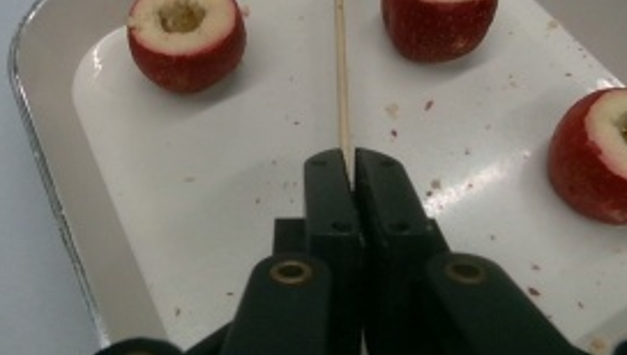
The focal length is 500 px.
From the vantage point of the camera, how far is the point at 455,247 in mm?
116

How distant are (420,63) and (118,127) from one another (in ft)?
0.273

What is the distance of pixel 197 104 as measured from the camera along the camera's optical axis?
13.1 centimetres

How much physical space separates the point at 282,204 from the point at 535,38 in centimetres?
8.9

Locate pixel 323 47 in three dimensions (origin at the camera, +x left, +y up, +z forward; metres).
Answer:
(-0.003, 0.037, 0.141)

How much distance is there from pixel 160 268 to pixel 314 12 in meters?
0.085

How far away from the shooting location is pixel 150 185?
121 mm

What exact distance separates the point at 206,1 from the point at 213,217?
0.054 m

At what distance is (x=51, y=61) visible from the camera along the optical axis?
0.421 feet

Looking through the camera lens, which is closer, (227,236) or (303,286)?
(303,286)

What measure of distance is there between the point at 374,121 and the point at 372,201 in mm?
50

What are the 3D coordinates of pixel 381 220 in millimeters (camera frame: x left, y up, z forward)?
(-11, -7, 79)

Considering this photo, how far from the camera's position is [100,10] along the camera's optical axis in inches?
5.36

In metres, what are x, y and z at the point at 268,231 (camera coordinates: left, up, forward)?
(0.010, -0.013, 0.116)

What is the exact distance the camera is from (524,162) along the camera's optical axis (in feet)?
0.415

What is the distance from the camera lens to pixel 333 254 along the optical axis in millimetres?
77

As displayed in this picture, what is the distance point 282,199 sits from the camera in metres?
0.120

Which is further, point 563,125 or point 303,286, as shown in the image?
point 563,125

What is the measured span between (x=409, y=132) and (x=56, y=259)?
0.299 ft

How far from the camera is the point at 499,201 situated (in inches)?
4.78
